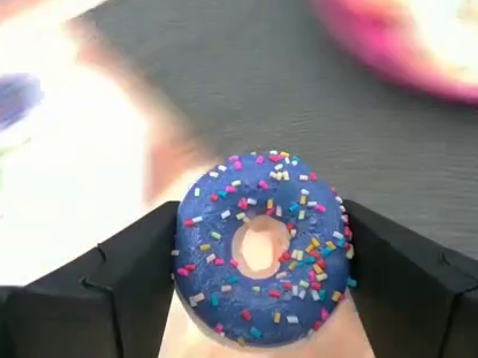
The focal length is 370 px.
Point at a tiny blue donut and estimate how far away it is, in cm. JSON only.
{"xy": [264, 312], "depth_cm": 8.2}
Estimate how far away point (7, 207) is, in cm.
19.4
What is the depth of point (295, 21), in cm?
27.3
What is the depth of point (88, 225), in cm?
18.9
